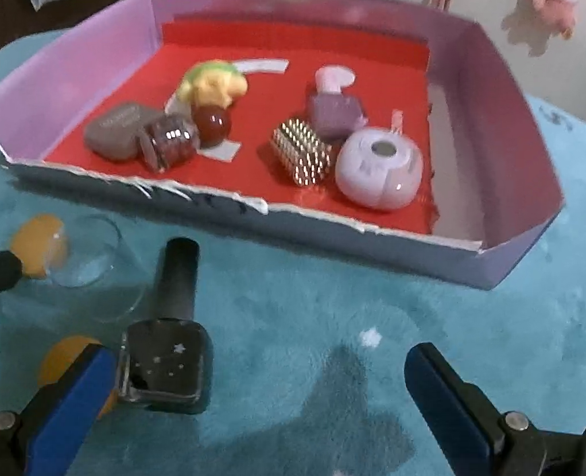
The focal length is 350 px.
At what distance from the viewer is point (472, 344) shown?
0.473 ft

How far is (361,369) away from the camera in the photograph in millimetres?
138

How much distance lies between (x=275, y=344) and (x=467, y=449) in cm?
9.2

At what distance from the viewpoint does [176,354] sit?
0.391 ft

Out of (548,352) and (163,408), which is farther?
(548,352)

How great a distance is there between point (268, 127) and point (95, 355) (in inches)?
7.11

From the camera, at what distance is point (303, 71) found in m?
0.27

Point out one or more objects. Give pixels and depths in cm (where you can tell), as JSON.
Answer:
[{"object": "tray", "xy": [373, 230], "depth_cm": 13.3}, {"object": "studded block", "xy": [302, 152], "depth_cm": 18.0}, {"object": "dark polish bottle", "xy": [169, 353], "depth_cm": 11.9}, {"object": "smaller orange ball", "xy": [69, 359]}, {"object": "lilac gadget", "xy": [379, 172], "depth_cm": 16.8}]

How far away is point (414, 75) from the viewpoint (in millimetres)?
268

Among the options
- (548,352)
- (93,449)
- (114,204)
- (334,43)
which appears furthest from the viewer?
(334,43)

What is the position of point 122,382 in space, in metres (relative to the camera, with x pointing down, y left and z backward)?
(0.054, 0.062, -0.112)

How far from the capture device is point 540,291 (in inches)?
6.34

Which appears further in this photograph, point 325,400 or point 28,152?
point 28,152

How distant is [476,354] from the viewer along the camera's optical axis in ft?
0.46

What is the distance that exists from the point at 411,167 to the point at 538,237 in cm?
7.4

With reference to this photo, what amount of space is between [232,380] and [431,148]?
19.0 centimetres

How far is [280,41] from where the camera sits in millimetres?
283

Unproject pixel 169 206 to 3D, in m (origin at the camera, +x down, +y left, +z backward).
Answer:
(-0.016, 0.060, -0.163)
